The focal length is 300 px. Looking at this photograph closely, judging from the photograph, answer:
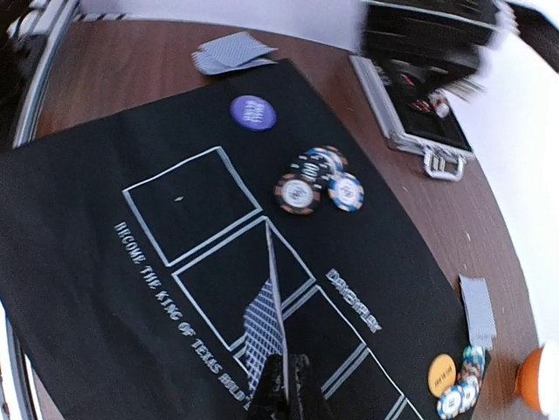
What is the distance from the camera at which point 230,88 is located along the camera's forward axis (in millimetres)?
299

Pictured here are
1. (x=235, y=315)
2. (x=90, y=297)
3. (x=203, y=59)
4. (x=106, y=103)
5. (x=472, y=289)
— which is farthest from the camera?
(x=472, y=289)

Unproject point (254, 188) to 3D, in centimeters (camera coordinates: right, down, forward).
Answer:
(-2.6, -1.7, 26.4)

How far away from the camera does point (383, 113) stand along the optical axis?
38.5 centimetres

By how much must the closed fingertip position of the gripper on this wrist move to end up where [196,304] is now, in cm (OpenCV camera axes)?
(-6.5, 1.6, 11.1)

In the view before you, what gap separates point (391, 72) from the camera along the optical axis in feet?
0.515

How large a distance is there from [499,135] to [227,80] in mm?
527

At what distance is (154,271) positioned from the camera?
19.9 cm

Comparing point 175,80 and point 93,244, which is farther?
point 175,80

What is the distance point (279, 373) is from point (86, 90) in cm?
30.0

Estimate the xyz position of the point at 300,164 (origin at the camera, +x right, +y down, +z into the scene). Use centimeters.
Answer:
(1.6, -4.2, 28.7)

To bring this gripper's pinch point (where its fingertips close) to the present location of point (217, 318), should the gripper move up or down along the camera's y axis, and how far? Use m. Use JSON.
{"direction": "down", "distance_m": 0.027}

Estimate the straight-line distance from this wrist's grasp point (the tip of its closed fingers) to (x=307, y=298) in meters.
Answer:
0.152

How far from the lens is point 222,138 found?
270 mm

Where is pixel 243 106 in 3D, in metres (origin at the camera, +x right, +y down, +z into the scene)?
(-0.042, -0.104, 0.293)

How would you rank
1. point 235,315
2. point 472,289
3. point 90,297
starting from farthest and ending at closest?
1. point 472,289
2. point 235,315
3. point 90,297

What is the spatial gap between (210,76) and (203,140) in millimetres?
96

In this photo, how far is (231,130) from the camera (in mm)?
278

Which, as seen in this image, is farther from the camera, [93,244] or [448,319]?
[448,319]

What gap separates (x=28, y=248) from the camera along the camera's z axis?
15.5 cm

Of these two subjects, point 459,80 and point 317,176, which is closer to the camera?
point 459,80

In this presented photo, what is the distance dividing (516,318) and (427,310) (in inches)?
10.40

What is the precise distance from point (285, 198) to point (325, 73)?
234mm

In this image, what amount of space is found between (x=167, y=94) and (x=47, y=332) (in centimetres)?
24.0

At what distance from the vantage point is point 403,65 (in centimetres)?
14.8

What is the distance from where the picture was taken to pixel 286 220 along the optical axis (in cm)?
26.6

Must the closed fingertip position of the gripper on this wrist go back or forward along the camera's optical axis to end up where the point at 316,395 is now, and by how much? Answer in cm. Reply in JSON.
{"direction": "back", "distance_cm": 2.6}
